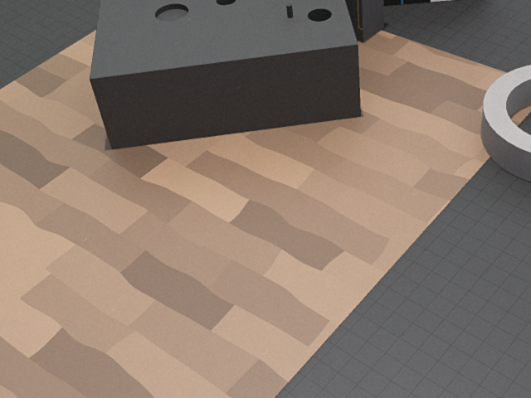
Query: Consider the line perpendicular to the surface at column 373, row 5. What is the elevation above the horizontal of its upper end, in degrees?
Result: 0
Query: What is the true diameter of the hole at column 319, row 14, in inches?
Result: 0.7
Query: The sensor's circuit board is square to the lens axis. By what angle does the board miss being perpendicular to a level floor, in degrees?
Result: 43
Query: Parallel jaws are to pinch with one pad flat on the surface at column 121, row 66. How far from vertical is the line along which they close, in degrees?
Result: 0
